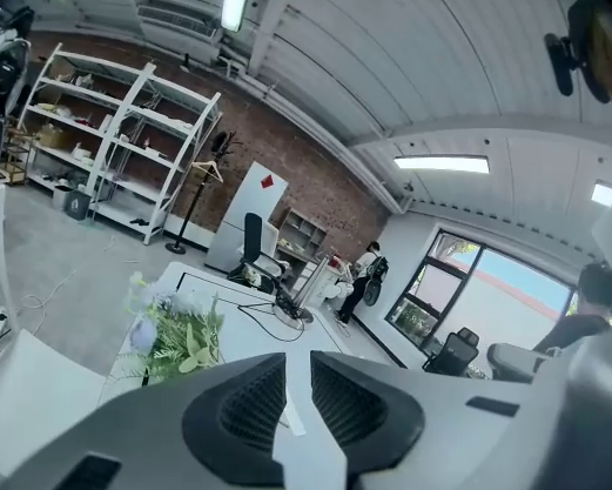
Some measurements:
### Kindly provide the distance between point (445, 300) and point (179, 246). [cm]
about 424.7 cm

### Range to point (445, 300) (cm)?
about 253.4 cm

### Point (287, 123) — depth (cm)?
about 256.9 cm

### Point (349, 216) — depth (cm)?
about 353.0 cm

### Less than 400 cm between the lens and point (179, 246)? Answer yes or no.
yes

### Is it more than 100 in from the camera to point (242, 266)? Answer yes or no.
no

